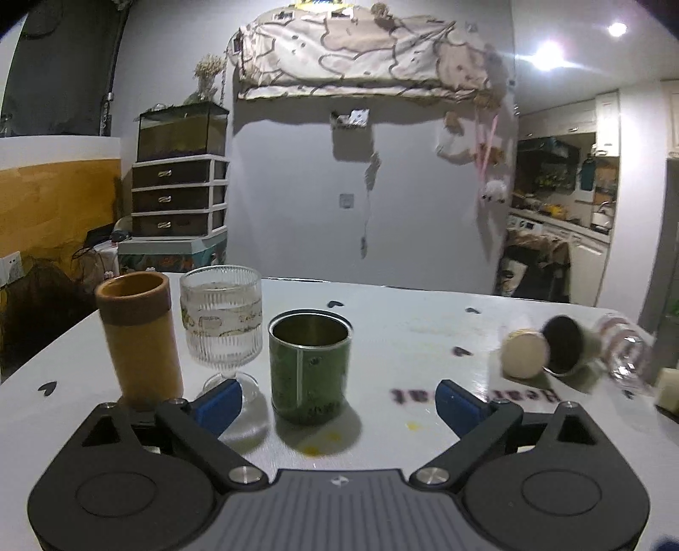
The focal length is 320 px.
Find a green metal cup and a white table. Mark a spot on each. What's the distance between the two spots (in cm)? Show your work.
Green metal cup: at (310, 367), depth ≈ 25.0 cm
White table: at (403, 322), depth ≈ 49.0 cm
Gap across the image ≈ 12.7 cm
Depth gap = 49.0 - 25.0 = 24.0 cm
Distance = sqrt(gap across the image^2 + depth gap^2) = sqrt(12.7^2 + 24.0^2) = 27.2 cm
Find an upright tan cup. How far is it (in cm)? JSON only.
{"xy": [138, 339], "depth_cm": 22.8}
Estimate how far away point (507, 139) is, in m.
1.00
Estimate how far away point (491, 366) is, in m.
0.38
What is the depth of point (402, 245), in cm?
120.2
